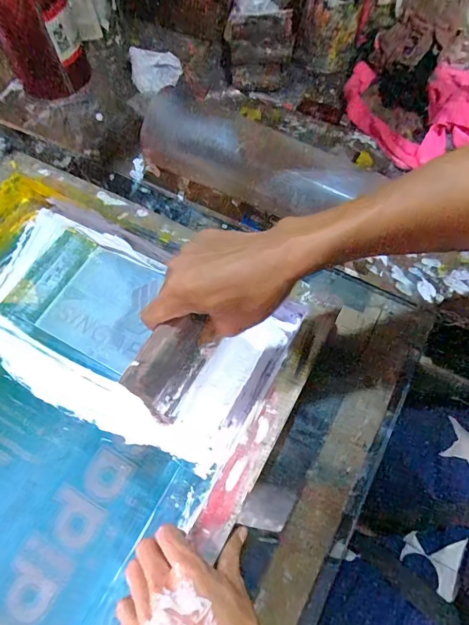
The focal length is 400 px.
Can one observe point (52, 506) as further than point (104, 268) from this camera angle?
No

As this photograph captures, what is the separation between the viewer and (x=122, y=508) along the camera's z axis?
15.28 inches

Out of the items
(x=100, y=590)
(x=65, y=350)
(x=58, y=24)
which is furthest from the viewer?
(x=58, y=24)

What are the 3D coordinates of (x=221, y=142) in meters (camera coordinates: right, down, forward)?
(-0.015, -0.198, 0.467)

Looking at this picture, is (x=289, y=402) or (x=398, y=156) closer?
(x=289, y=402)

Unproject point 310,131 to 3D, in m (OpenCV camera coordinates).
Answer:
(0.107, -0.252, 0.559)

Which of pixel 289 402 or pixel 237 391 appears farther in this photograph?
pixel 237 391

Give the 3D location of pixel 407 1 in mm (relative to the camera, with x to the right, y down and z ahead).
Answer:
(235, -422, 544)

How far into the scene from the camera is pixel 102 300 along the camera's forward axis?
0.463 m

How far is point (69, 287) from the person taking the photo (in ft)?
1.534

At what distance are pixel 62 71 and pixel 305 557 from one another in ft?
2.177

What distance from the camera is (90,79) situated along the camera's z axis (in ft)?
1.880

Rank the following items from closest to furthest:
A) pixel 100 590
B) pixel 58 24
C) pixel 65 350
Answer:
pixel 100 590
pixel 65 350
pixel 58 24

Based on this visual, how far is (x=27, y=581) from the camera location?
371 millimetres

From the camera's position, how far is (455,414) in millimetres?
436

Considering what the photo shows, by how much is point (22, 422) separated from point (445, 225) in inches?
17.06

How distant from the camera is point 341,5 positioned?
1.727 feet

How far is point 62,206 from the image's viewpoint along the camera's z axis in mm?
497

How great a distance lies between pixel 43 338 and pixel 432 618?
47.6 centimetres

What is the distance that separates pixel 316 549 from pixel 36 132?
0.617 meters

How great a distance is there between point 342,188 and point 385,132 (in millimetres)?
155

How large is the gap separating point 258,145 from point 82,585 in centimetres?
48.5

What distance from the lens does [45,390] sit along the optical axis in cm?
42.6
